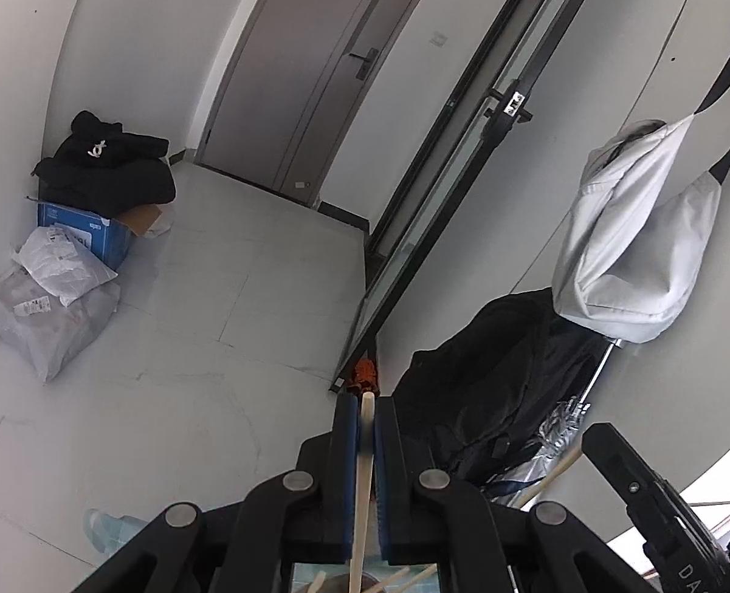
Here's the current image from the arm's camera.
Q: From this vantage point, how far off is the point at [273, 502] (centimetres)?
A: 6.9 centimetres.
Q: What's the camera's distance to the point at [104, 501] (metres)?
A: 0.566 metres.
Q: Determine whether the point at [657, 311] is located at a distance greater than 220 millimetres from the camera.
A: Yep.
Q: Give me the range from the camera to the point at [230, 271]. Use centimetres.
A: 144.1 centimetres.
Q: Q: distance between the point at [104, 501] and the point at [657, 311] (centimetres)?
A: 100.6 centimetres.
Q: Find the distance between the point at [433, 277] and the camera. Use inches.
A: 44.1 inches.
